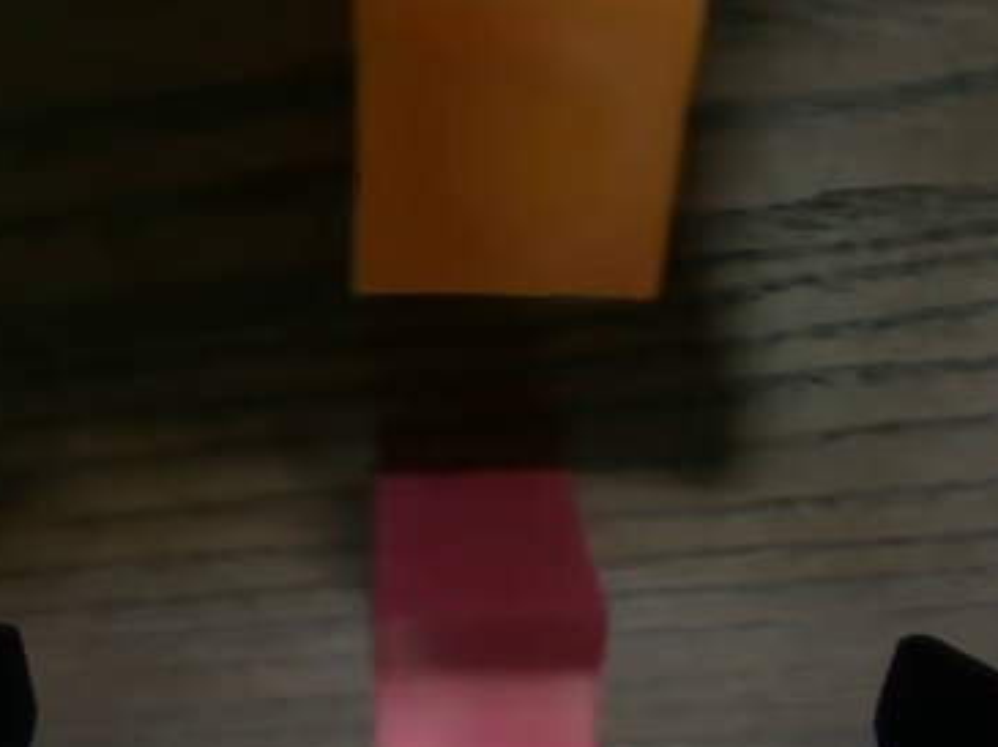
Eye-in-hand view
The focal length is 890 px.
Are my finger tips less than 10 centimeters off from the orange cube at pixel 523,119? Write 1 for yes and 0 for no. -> 1
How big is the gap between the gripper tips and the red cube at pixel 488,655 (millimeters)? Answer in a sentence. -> The red cube at pixel 488,655 is located 8 millimeters from the end effector's fingertips.
